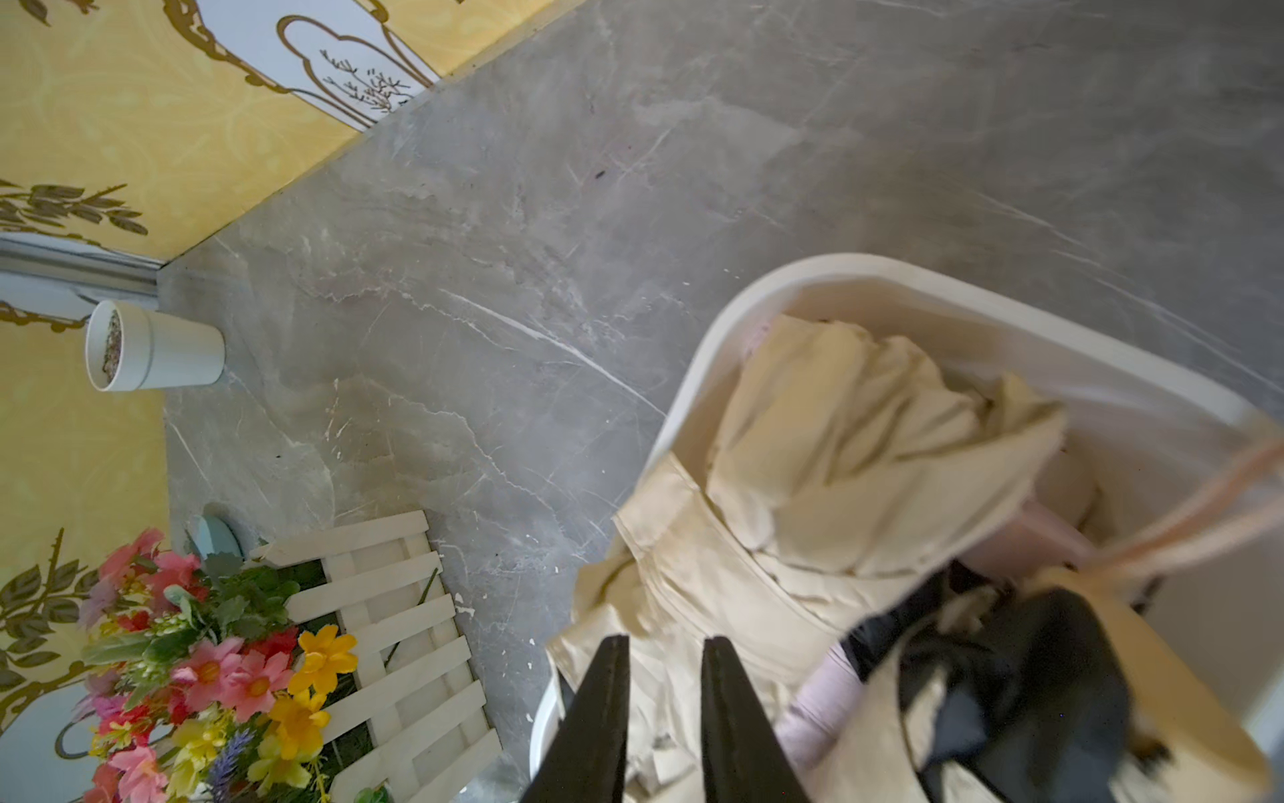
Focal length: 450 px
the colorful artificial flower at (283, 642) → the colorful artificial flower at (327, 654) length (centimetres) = 3.5
